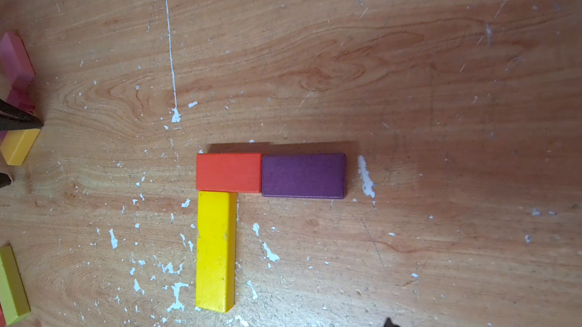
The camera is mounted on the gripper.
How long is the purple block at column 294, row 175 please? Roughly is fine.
6 cm

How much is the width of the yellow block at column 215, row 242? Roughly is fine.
3 cm

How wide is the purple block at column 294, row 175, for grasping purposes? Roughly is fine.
3 cm

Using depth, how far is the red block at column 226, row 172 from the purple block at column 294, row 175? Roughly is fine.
6 cm

